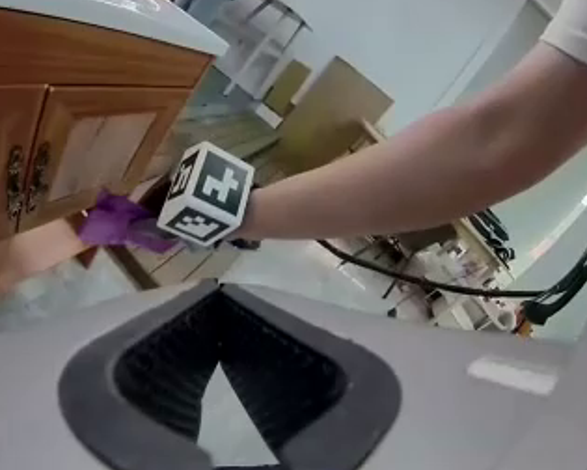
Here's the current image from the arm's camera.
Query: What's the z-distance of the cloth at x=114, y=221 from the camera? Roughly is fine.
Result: 14 in
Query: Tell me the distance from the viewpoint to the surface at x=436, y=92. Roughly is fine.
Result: 88 in
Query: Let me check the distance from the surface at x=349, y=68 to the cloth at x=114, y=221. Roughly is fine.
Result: 99 in
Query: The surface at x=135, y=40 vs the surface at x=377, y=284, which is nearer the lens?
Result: the surface at x=135, y=40
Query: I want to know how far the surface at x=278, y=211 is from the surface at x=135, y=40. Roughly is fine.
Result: 11 in
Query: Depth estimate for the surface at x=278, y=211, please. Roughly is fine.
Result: 12 in
